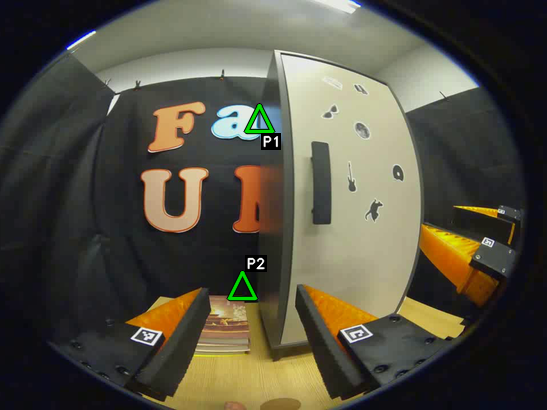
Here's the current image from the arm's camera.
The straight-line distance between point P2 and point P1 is 91 centimeters.
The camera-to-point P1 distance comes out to 82 centimeters.
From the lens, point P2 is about 77 centimeters away.
